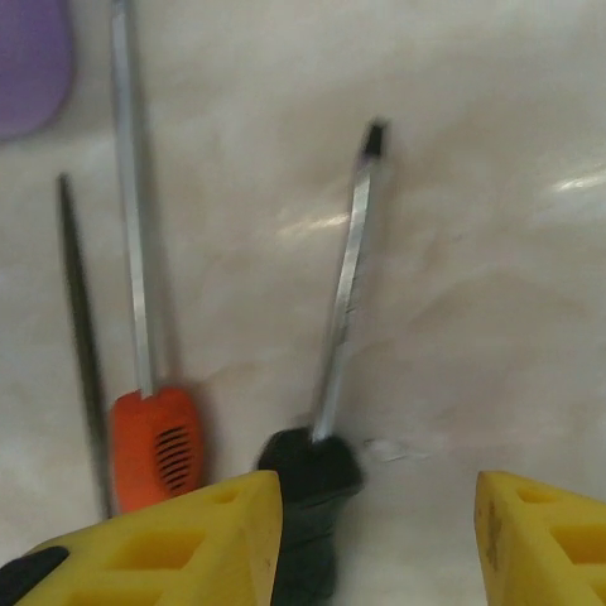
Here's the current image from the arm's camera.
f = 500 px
### Fingertips: closer than 3 inches to the screwdriver at x=314, y=463?
yes

